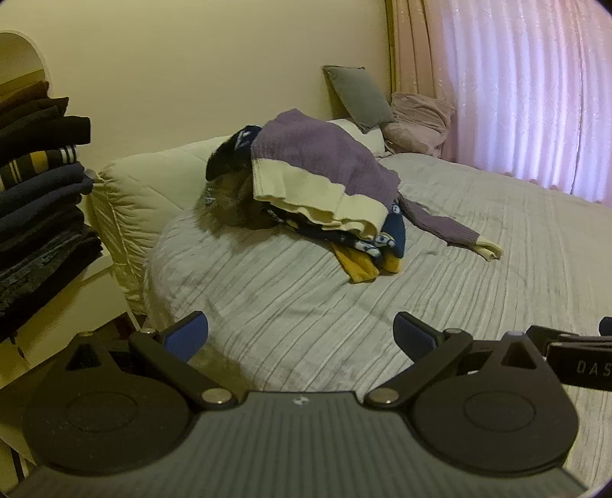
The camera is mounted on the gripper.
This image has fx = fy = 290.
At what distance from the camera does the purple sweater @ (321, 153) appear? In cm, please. 57
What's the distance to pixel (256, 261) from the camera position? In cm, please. 53
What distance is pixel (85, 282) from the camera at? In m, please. 0.45
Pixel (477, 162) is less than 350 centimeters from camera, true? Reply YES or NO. YES
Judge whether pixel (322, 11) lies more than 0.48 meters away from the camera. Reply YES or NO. YES
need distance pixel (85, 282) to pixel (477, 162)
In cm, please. 224
